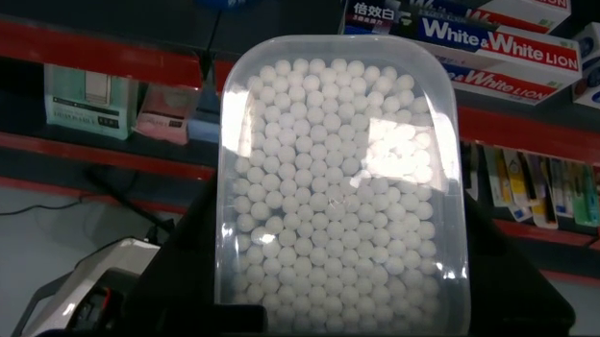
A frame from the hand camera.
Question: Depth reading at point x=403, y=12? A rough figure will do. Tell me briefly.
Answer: Roughly 11 inches.

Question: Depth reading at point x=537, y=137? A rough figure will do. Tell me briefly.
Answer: Roughly 13 inches.

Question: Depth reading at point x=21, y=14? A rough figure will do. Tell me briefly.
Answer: Roughly 12 inches.

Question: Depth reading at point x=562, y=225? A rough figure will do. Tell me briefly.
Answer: Roughly 29 inches.

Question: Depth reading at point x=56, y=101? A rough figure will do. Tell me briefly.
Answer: Roughly 26 inches.

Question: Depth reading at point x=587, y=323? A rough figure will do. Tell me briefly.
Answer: Roughly 46 inches.

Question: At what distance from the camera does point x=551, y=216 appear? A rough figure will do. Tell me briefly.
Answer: Around 29 inches.

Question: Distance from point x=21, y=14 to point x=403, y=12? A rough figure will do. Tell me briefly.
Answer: Roughly 15 inches.

